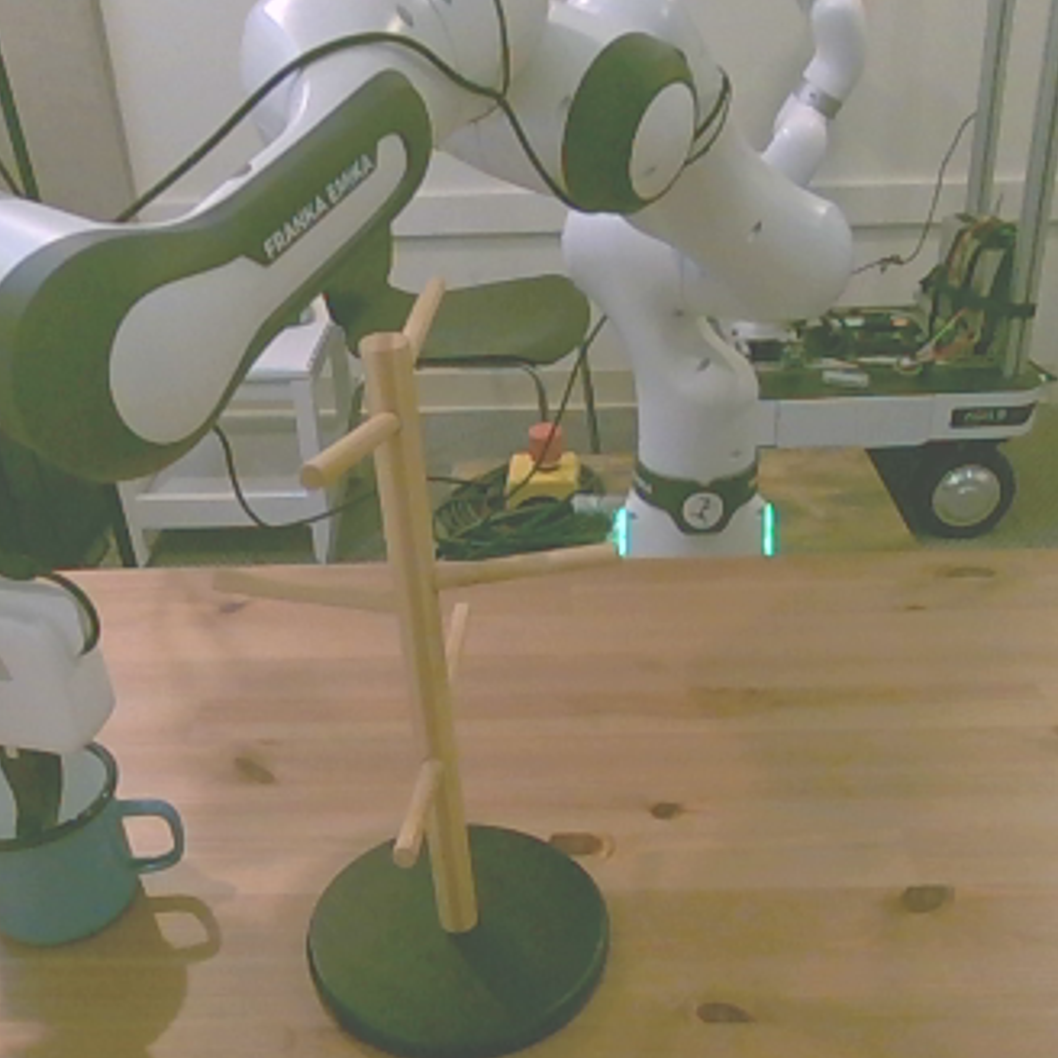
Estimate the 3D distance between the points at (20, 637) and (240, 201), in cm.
20.6
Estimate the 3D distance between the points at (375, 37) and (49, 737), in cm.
36.2
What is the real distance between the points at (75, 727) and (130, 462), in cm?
13.1
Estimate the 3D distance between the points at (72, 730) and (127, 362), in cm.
17.7
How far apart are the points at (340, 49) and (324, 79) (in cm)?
2.2
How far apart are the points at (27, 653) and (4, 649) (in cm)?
1.1
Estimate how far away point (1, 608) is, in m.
0.534
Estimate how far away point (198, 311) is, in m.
0.491
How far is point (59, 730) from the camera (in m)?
0.560
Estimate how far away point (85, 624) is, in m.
0.545
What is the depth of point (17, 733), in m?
0.567
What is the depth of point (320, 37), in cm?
58.7
